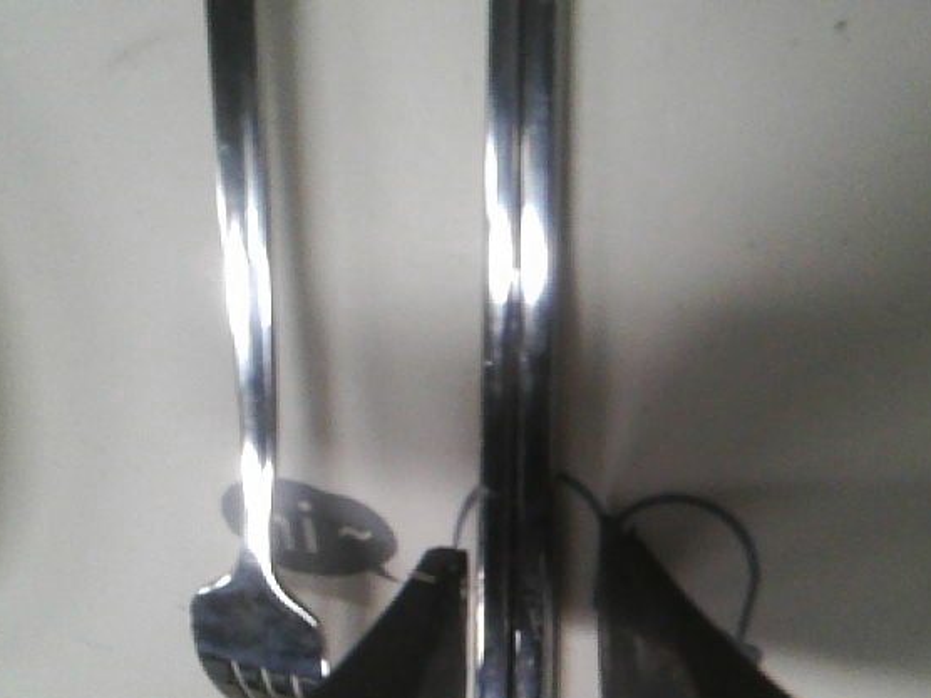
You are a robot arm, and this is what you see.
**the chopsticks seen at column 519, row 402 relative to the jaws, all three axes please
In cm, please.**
Left: 0.3 cm / up: 2.6 cm / forward: 1.4 cm.

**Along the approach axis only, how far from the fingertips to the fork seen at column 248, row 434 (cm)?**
2.1 cm.

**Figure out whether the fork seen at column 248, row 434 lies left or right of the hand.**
Left.

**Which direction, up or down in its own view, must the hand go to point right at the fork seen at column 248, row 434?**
Up.

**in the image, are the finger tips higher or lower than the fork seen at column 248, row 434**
Lower.

